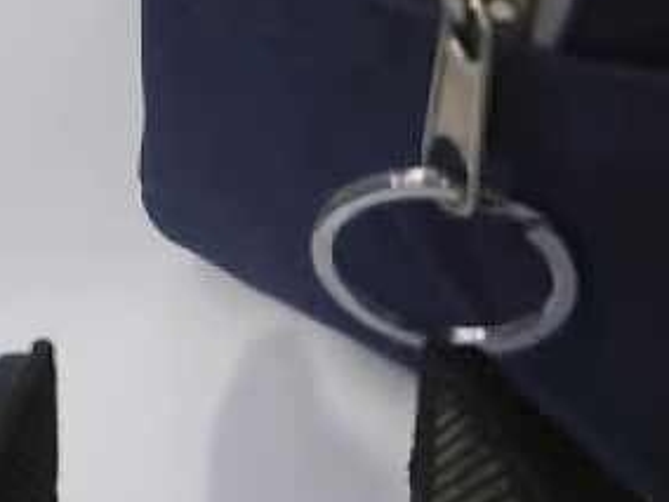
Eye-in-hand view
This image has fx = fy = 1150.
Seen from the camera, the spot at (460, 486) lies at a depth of 10 cm.
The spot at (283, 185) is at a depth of 16 cm.
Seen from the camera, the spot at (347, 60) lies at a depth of 13 cm.
